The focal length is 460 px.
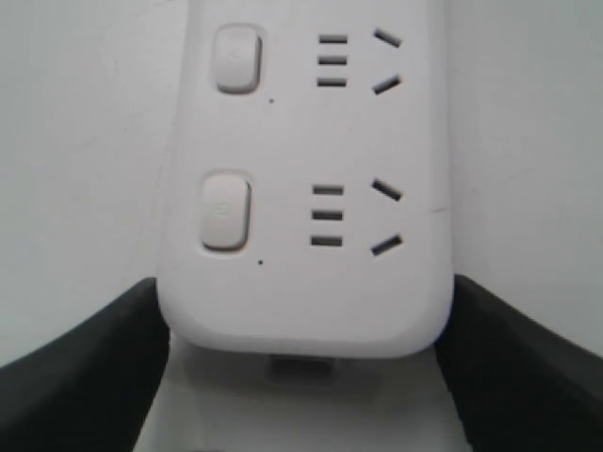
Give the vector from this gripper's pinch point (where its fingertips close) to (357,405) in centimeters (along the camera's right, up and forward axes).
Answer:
(1.4, -2.4, 0.9)

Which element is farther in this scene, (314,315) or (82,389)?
(314,315)

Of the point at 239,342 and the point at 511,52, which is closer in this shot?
the point at 239,342

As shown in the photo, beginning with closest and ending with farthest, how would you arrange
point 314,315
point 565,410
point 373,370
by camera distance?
point 565,410
point 314,315
point 373,370

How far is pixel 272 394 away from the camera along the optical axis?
13.1cm

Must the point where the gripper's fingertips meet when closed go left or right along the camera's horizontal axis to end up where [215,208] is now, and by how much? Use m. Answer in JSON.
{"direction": "left", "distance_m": 0.020}

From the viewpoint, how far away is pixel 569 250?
0.138m

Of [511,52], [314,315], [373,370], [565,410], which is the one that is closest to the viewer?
[565,410]

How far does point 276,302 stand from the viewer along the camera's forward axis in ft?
0.313

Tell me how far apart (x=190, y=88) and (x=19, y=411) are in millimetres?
74

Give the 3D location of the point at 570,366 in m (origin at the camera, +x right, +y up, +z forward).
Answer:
(0.043, -0.026, 0.075)

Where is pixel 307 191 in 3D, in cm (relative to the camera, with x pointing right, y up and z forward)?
(0.2, 0.3, 10.1)

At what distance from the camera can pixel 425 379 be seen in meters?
0.097

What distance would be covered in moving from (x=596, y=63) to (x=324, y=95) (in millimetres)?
105

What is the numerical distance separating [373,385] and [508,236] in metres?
0.059

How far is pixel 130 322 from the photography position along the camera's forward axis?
9.4cm

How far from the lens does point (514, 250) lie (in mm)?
139

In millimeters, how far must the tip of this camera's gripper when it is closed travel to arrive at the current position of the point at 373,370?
27

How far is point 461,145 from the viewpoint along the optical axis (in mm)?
148

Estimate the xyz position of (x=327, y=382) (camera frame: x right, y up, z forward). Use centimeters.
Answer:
(0.8, -5.0, 13.0)

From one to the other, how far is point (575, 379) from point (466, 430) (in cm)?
1.9

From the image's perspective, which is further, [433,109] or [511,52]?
[511,52]

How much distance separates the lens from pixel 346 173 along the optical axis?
102 millimetres

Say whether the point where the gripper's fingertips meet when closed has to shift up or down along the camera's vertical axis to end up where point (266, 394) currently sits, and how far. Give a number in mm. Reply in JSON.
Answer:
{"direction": "down", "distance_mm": 21}

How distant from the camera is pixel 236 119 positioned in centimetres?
10.7

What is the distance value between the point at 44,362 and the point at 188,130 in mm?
55

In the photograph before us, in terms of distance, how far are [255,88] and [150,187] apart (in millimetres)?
58
